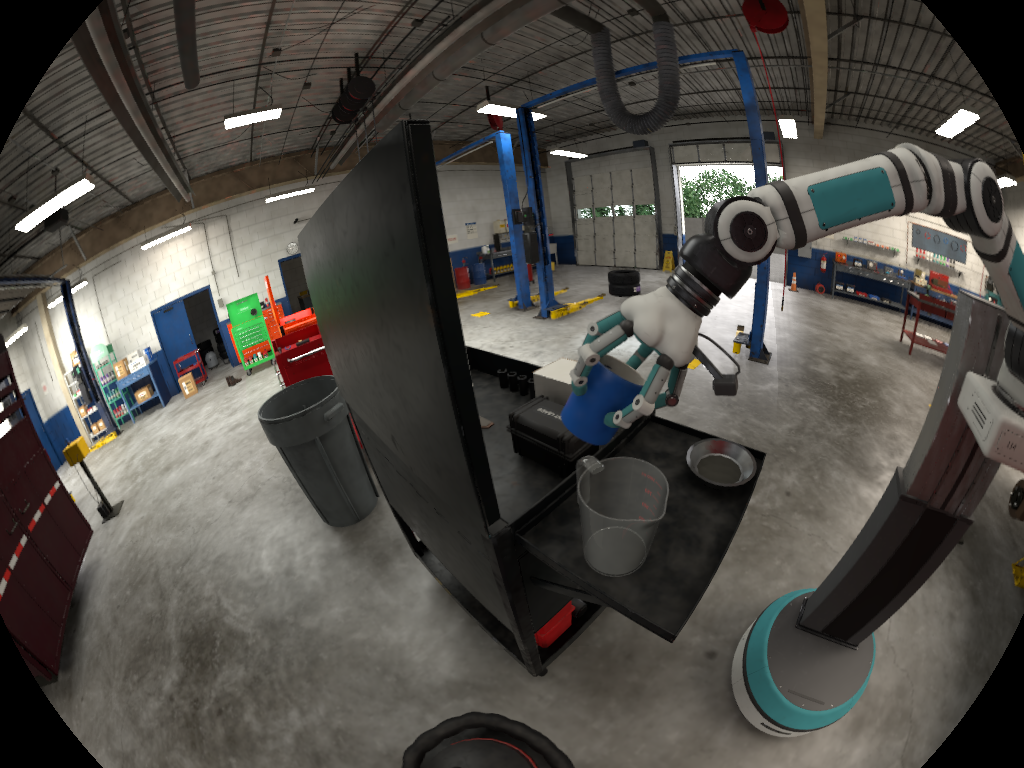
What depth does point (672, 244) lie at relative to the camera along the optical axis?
28.685ft

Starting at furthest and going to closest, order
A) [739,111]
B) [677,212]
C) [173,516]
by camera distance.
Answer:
[677,212] → [739,111] → [173,516]

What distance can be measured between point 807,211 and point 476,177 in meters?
10.955

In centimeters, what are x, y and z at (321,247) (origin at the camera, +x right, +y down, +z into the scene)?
(-40.7, -29.2, 60.3)

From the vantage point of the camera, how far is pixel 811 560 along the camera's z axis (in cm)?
104.6

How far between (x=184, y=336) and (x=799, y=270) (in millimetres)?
14980

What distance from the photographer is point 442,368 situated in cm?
35.6

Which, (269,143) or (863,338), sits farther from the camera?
(269,143)

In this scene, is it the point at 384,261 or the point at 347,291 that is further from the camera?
the point at 347,291

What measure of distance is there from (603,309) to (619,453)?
5.181 metres

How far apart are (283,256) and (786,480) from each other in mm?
9196

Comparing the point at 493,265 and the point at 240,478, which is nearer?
the point at 240,478

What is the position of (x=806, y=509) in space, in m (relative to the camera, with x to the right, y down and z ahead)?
(1.690, 0.720, 1.323)

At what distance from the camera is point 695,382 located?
284.5 cm

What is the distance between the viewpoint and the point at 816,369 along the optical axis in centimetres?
266.5

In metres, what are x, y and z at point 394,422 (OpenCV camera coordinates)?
(-0.218, 0.071, 0.600)

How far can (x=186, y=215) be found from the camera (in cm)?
426.9

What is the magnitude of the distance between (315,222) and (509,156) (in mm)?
5649

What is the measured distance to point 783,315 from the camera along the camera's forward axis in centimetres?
439.6

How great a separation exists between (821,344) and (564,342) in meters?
3.674

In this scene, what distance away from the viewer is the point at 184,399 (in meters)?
4.633

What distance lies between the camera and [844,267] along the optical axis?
187.92 inches

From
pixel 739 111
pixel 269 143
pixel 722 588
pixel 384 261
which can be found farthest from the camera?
pixel 739 111
